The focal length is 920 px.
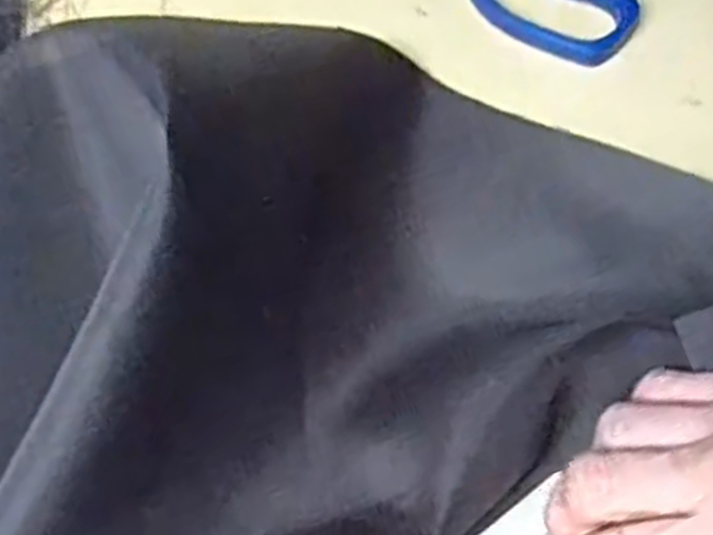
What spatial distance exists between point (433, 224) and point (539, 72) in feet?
0.281

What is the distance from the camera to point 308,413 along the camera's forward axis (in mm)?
301

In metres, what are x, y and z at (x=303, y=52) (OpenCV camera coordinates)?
(-0.020, -0.084, 0.360)

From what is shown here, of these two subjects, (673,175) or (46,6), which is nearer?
(673,175)

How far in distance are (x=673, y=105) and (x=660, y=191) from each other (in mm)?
47

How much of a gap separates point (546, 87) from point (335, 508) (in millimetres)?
200

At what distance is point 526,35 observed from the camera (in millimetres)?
381

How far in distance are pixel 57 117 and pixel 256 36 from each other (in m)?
0.094

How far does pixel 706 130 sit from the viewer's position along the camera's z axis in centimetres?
36.1

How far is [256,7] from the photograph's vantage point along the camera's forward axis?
1.329 ft

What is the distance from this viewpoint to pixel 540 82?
1.243 feet

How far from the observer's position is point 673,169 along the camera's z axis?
353 millimetres

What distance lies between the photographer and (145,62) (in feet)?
0.927

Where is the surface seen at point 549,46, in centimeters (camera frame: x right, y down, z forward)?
(8.1, -9.2, 37.8)

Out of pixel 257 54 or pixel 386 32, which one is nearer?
pixel 257 54

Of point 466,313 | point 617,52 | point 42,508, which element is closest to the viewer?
point 42,508

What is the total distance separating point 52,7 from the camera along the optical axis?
1.340 feet

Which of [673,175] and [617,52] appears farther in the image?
[617,52]

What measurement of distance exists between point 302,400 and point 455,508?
6.4 cm

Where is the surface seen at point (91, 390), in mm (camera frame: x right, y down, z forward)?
(-70, 33, 249)

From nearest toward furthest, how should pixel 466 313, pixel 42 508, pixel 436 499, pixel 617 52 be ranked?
1. pixel 42 508
2. pixel 436 499
3. pixel 466 313
4. pixel 617 52

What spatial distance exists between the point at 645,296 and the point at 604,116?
0.278 feet

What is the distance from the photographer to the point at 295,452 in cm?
29.0
